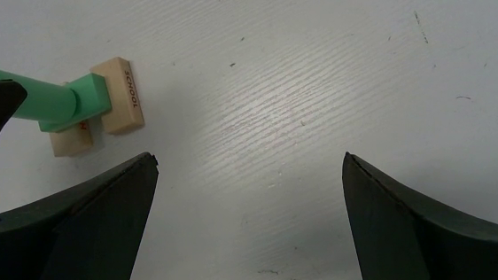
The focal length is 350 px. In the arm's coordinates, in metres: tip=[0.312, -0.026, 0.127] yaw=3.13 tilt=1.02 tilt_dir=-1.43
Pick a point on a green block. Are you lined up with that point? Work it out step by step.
Green block: at (44, 104)
Spot straight below the gripper: (292, 163)
Gap right in the image ≈ -0.167 m
Gap up in the image ≈ 0.041 m
Image right, in the arm's axes = (cos(yaw), sin(yaw)) = (cos(3.13), sin(3.13)) = (-1.000, 0.012)
Image up, in the arm's axes = (-sin(yaw), cos(yaw)) = (-0.012, -1.000)
Move = gap right × image right + gap up × image up = -0.167 × (-1.000, 0.012) + 0.041 × (-0.012, -1.000) = (0.167, -0.043) m
Goal = tip + move = (0.312, -0.026) + (0.167, -0.043) = (0.479, -0.069) m
Distance to move = √(0.167² + (-0.043)²) = 0.172 m
Lined up (within 0.02 m)? 0.172 ≥ 0.02, so no
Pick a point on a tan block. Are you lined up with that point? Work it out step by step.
Tan block: at (122, 94)
Spot straight below the gripper: (292, 163)
Gap right in the image ≈ -0.137 m
Gap up in the image ≈ 0.055 m
Image right, in the arm's axes = (cos(yaw), sin(yaw)) = (cos(3.13), sin(3.13)) = (-1.000, 0.012)
Image up, in the arm's axes = (-sin(yaw), cos(yaw)) = (-0.012, -1.000)
Move = gap right × image right + gap up × image up = -0.137 × (-1.000, 0.012) + 0.055 × (-0.012, -1.000) = (0.136, -0.057) m
Goal = tip + move = (0.312, -0.026) + (0.136, -0.057) = (0.448, -0.083) m
Distance to move = √(0.136² + (-0.057)²) = 0.147 m
Lined up (within 0.02 m)? 0.147 ≥ 0.02, so no
